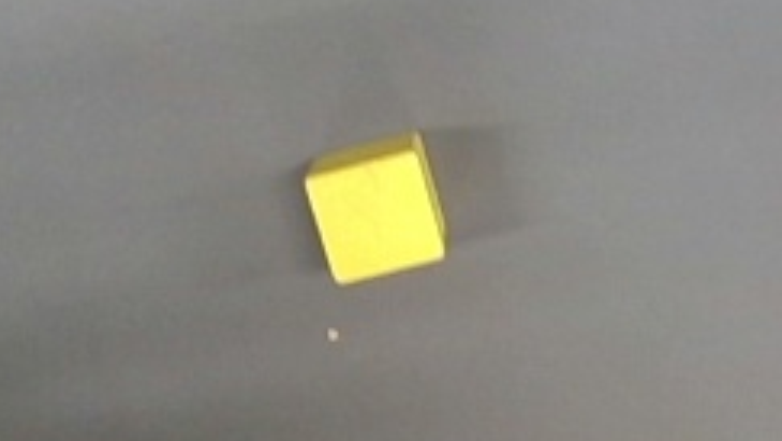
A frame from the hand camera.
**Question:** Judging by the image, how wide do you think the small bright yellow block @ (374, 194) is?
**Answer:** That'd be about 5.3 cm.

